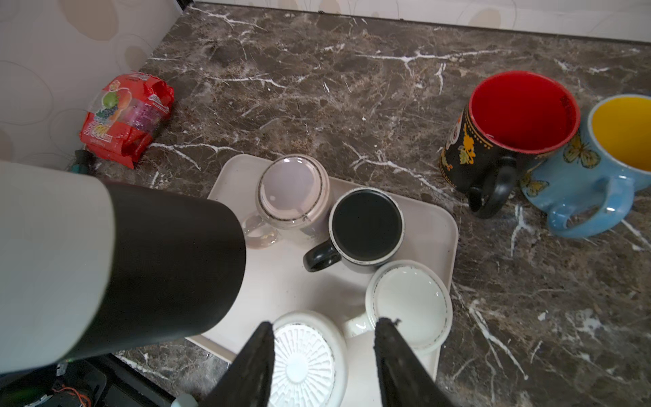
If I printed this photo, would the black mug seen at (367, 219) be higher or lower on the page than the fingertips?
Higher.
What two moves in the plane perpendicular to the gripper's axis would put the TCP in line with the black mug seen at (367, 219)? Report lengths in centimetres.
Right by 4.7 centimetres, down by 3.7 centimetres.
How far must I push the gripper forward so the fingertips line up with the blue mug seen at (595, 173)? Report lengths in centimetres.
~14.9 centimetres.
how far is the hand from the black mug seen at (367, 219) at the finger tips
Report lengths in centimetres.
~15.7 centimetres.
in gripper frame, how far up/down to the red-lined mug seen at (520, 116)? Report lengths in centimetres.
Up by 4.8 centimetres.
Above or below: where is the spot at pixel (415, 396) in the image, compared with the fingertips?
Below.
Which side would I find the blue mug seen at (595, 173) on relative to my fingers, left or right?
Right.
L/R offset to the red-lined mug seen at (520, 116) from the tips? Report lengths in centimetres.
Right by 25.4 centimetres.
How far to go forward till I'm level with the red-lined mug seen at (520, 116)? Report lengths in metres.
~0.241 metres.
